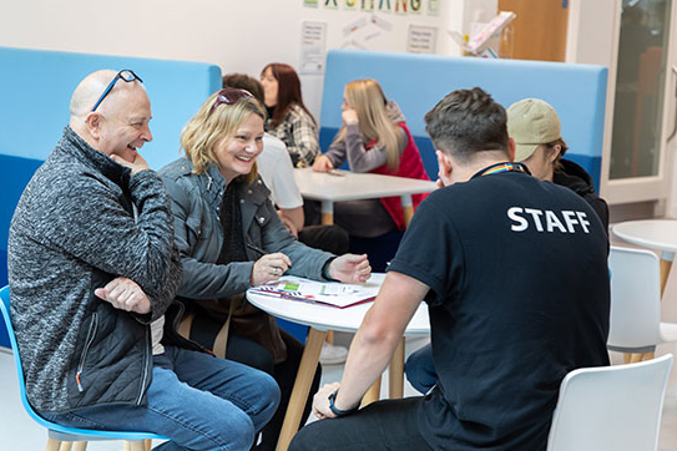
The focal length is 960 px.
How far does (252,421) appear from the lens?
2.43 metres

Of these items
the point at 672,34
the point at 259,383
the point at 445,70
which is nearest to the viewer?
the point at 259,383

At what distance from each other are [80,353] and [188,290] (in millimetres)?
592

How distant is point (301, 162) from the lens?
5.30 metres

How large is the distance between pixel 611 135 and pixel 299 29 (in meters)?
3.40

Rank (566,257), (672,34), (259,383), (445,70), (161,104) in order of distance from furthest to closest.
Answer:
1. (672,34)
2. (445,70)
3. (161,104)
4. (259,383)
5. (566,257)

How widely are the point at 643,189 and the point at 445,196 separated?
7229 mm

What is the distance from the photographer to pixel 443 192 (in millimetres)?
1857

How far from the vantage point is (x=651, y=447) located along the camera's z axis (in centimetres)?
205

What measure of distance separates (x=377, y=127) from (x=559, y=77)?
94cm

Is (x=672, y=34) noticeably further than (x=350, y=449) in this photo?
Yes

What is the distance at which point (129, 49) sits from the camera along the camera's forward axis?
534cm

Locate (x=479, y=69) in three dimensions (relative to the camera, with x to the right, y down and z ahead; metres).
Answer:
(0.74, -0.82, 5.03)

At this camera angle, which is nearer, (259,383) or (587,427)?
(587,427)

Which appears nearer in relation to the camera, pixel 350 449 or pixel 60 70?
pixel 350 449

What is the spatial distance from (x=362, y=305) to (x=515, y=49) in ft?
18.8

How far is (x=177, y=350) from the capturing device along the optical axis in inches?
98.6

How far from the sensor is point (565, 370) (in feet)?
6.16

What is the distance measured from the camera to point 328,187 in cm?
451

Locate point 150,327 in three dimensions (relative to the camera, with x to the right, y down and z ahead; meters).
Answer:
(-0.45, 0.24, 2.26)

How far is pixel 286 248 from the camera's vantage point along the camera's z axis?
115 inches

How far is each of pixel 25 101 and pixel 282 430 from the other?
2.11 meters

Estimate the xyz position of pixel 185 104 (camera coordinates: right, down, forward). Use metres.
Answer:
(-0.57, -0.45, 3.53)
